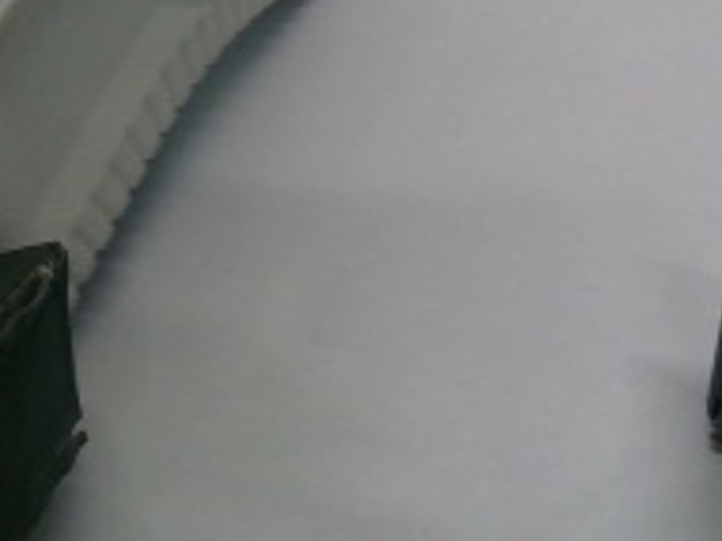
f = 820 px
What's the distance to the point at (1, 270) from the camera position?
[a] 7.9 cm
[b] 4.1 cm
[a] 7.9 cm

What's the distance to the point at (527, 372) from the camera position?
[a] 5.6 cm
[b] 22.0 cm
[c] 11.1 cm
[c] 11.1 cm

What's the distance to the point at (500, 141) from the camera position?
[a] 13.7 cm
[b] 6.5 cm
[a] 13.7 cm

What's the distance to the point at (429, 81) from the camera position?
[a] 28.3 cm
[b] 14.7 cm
[b] 14.7 cm

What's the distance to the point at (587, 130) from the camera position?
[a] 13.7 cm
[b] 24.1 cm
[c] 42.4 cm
[a] 13.7 cm

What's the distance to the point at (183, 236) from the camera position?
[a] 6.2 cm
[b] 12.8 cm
[b] 12.8 cm

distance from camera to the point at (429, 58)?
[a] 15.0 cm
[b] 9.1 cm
[a] 15.0 cm

